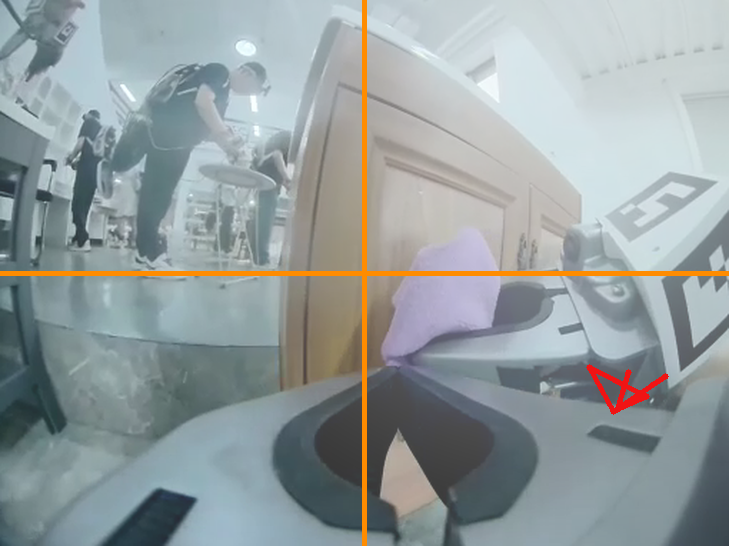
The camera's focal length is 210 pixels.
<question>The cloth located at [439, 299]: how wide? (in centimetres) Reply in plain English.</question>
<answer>Maybe 5.3cm.</answer>
